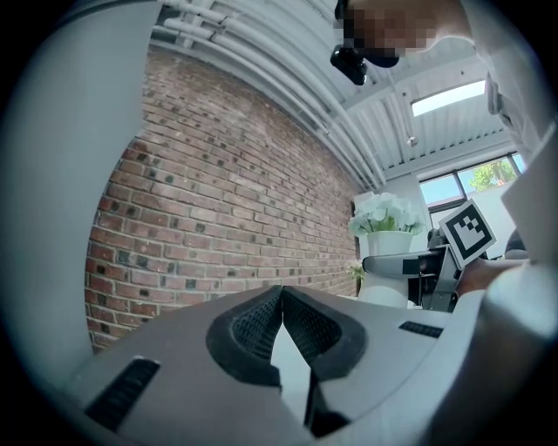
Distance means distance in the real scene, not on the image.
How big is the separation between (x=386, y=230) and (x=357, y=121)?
7.152 feet

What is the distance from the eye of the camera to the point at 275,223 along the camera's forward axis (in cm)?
77.7

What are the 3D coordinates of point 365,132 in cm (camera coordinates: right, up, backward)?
(134.1, 139.5, -161.2)

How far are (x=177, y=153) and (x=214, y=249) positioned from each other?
476 millimetres

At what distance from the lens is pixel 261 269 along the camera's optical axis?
0.657 m

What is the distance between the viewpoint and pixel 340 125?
4.871 feet

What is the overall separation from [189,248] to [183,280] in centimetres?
12.8

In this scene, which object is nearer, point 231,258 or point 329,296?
point 329,296

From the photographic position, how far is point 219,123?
0.635 meters

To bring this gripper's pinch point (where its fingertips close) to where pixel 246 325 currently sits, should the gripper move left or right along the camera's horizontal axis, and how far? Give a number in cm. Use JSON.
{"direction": "left", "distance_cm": 2.7}

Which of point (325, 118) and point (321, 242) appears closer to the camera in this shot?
point (321, 242)

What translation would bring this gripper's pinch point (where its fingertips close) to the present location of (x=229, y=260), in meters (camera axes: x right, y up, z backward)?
(-0.235, -0.125, -0.452)

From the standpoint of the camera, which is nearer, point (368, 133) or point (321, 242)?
point (321, 242)

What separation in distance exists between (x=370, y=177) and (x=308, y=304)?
2.698 metres

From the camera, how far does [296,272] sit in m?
0.805

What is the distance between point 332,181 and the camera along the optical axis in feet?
4.744

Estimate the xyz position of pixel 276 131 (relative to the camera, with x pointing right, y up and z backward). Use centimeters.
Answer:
(-2.6, 75.3, -96.5)

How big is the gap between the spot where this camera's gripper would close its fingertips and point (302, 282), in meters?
0.813

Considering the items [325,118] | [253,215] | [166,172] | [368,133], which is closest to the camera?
[166,172]

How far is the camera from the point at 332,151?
1.683m

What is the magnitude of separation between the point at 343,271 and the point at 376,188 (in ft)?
7.124

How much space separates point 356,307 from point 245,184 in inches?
28.11

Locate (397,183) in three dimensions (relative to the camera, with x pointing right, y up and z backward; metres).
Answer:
(2.433, 0.799, -2.146)

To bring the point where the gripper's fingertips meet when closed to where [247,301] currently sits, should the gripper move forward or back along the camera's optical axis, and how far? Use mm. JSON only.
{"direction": "back", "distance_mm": 30}

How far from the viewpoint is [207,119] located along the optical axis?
589 mm

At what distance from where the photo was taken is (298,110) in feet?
4.083

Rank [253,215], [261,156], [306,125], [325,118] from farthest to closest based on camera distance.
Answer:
[306,125]
[325,118]
[261,156]
[253,215]
